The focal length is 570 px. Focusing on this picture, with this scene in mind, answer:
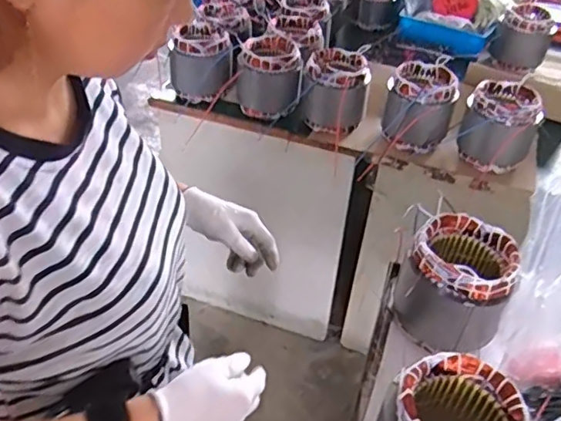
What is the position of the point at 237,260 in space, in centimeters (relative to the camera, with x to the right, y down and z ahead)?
(-5.9, 6.8, 77.7)

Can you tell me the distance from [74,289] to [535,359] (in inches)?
25.04

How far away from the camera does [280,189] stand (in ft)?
5.012

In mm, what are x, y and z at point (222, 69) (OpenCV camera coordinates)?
(-149, -361, 1451)

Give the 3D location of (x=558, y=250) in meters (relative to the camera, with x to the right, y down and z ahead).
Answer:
(0.379, 0.054, 0.776)

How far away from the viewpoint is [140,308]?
1.716ft

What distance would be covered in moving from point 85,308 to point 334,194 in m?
1.061

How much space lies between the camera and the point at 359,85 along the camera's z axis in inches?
52.94

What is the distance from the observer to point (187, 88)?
1.535m

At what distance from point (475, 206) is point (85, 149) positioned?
1050mm

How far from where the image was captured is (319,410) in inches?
69.91

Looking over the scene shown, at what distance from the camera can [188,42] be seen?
144.4 centimetres

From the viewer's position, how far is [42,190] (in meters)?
0.448

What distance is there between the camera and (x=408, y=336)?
0.854 m

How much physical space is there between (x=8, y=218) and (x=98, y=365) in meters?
0.195

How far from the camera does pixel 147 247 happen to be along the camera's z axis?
541mm

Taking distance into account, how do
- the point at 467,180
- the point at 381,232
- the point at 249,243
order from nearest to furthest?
the point at 249,243 < the point at 467,180 < the point at 381,232

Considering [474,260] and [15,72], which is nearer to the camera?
[15,72]

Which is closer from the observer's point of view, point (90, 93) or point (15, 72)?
point (15, 72)

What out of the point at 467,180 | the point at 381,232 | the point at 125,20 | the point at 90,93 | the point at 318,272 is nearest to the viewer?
the point at 125,20

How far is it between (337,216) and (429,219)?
27.84 inches

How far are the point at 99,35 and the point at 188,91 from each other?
1184 millimetres
